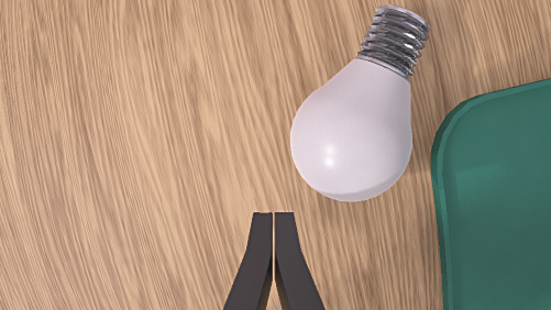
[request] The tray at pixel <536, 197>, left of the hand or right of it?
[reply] Right.
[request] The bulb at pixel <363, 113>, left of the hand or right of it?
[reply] Right.
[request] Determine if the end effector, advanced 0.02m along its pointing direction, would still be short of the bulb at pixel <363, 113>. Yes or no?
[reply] No.
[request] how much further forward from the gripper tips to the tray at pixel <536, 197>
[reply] 0.5in.
